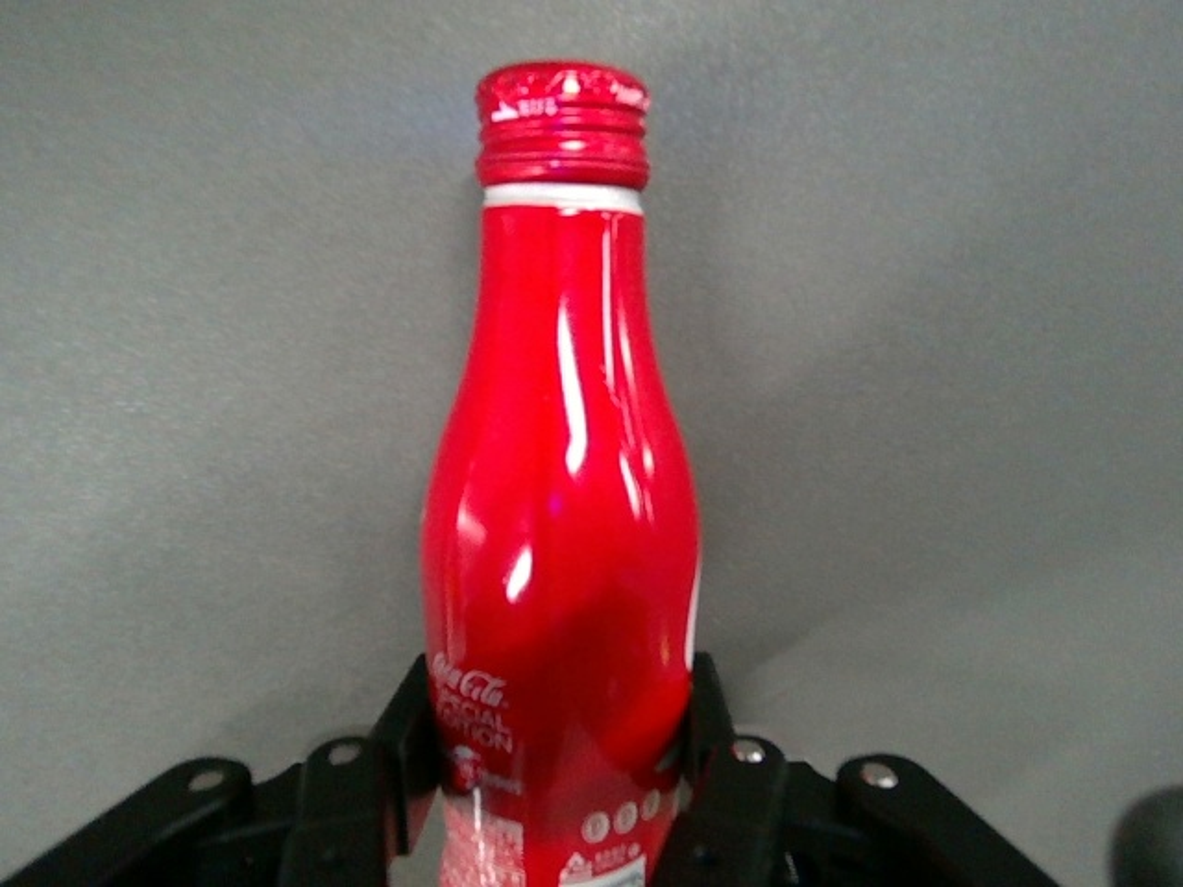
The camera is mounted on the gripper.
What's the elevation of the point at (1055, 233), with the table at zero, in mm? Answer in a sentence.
The point at (1055, 233) is 0 millimeters above the table.
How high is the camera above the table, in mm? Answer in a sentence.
The camera is 148 millimeters above the table.
